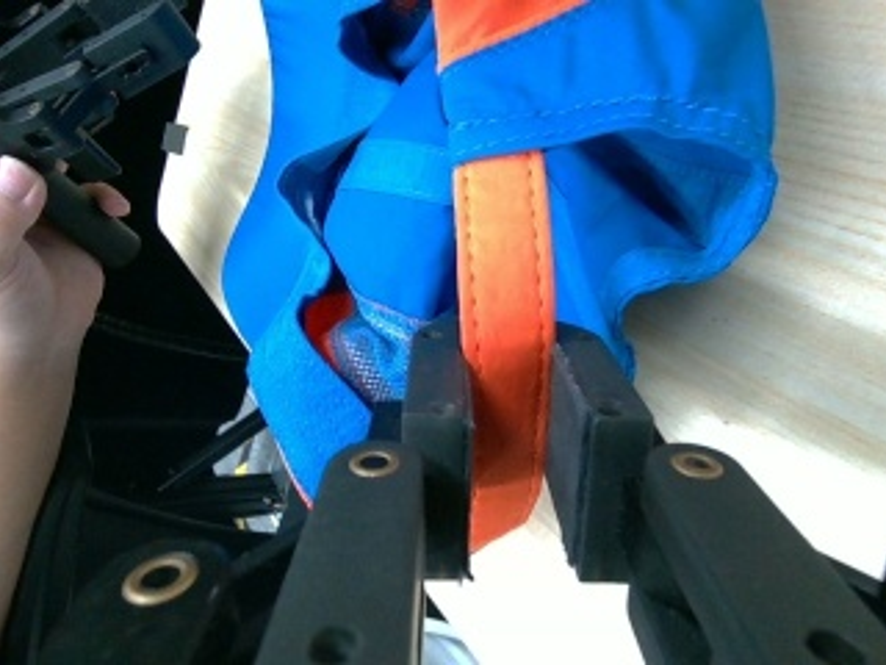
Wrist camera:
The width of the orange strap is 1.4cm.
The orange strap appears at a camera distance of 9.1cm.
